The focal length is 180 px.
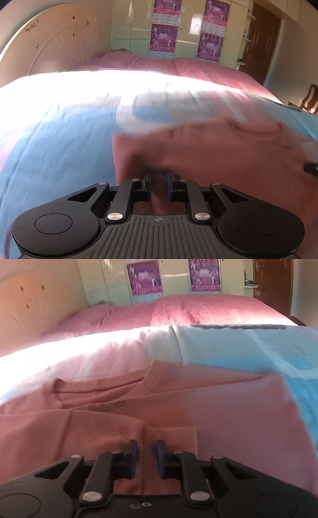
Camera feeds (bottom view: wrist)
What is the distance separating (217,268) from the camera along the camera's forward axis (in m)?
1.833

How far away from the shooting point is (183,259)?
5.841ft

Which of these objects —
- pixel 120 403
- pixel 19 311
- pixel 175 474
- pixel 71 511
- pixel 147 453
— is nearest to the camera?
pixel 71 511

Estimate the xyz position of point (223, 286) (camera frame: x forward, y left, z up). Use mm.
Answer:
(1979, -839, 1309)

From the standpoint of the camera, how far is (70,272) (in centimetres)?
159.1

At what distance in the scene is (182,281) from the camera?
6.464 ft

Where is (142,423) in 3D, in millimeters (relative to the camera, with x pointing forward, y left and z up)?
(156, 14, -30)

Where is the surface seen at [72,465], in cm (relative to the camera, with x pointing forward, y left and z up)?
(7.4, 4.0, -3.6)

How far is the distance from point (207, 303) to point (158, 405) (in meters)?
1.315

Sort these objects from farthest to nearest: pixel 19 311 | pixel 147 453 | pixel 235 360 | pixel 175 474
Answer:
pixel 19 311 > pixel 235 360 > pixel 147 453 > pixel 175 474

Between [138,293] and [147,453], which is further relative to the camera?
[138,293]

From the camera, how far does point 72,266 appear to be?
63.36 inches

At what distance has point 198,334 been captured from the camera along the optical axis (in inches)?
13.28

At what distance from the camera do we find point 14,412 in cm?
23.1

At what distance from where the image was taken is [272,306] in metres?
2.385

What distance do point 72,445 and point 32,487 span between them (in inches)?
4.07

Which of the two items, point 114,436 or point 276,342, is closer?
point 114,436

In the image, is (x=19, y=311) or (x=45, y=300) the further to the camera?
(x=45, y=300)

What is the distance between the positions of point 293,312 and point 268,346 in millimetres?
3333

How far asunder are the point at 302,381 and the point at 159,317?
1.038 m

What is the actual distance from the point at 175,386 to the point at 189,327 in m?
0.191

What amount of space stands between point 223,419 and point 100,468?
14.2 centimetres

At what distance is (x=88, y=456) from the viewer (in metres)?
0.139
